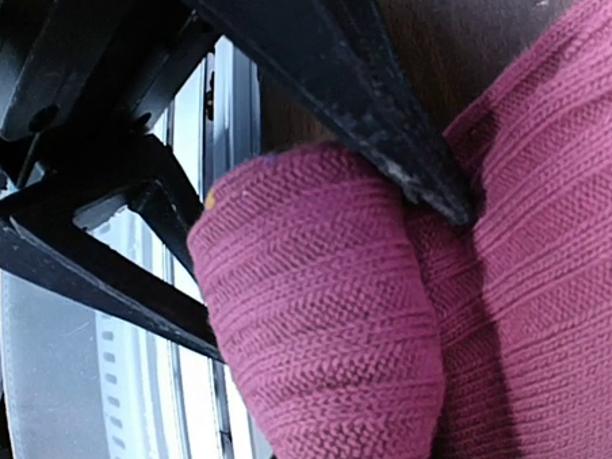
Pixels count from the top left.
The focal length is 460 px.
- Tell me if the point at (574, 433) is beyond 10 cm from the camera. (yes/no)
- no
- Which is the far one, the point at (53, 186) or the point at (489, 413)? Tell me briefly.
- The point at (53, 186), I'd say.
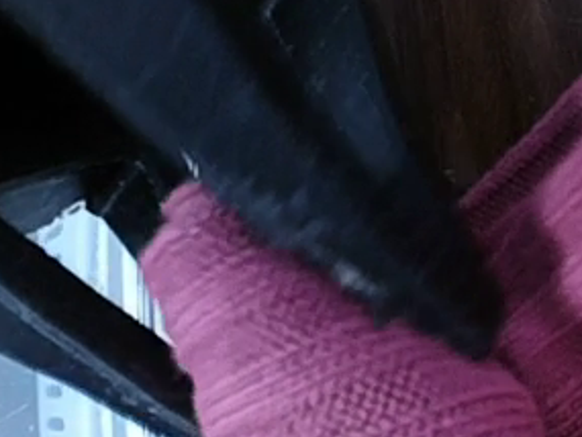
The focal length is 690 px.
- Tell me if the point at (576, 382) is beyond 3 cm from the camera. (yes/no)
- yes
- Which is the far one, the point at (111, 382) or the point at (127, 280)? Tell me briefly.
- The point at (127, 280), I'd say.
